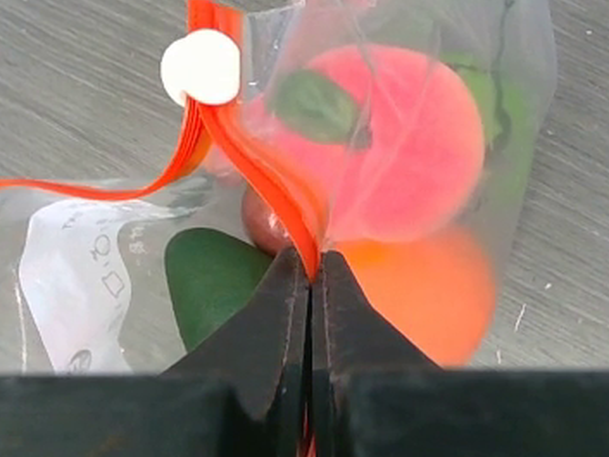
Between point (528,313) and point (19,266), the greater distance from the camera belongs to point (19,266).
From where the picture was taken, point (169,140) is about 17.6 inches away.
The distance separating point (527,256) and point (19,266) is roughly 13.1 inches.
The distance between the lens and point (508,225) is 15.8 inches.
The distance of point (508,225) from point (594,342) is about 3.3 inches.
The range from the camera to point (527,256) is 15.8 inches.
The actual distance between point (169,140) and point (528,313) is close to 9.9 inches.
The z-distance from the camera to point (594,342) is 15.6 inches.
